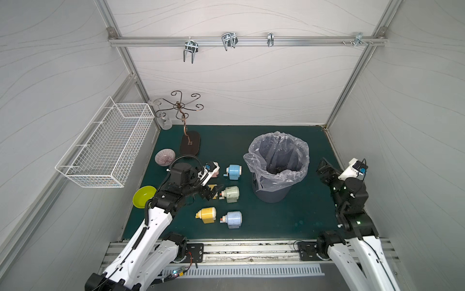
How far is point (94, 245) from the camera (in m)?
0.684
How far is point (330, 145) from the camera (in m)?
1.148
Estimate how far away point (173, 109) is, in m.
0.872
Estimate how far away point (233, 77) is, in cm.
99.7
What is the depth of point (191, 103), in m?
0.903
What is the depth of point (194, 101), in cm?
91.4
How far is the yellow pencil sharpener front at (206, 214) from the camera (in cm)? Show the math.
True size ≈ 9.3 cm
Edges: (195, 214), (216, 214)
Size in pixels = 216 − 195 = 21 px
Focal length ≈ 180 px
Distance from the camera = focal length × true size / size in pixels = 180 × 9.3 / 21 = 79.7 cm
